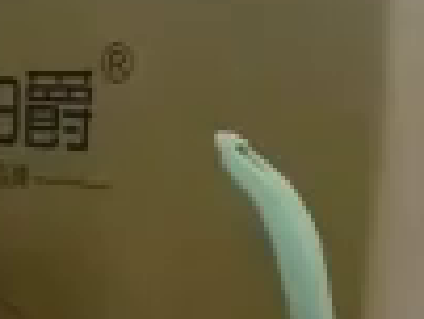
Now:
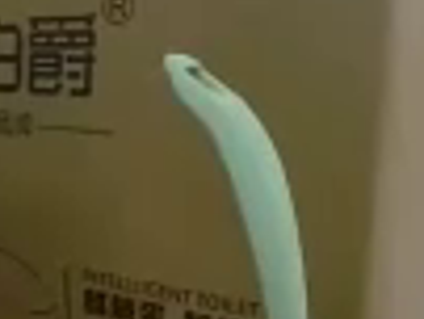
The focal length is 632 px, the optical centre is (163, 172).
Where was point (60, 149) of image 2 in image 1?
[57, 201]
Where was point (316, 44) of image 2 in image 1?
[313, 105]
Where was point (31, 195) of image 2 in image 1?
[26, 246]
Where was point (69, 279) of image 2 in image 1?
out of view
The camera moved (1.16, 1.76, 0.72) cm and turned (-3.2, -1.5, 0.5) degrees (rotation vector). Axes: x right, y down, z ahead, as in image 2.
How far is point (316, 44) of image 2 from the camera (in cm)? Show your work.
In image 1: (313, 105)
Lens distortion: too large to triangulate
Estimated depth ≈ 46.1 cm
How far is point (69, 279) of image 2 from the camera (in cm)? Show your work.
In image 1: out of view, so can't triangulate
Estimated depth ≈ 60.2 cm
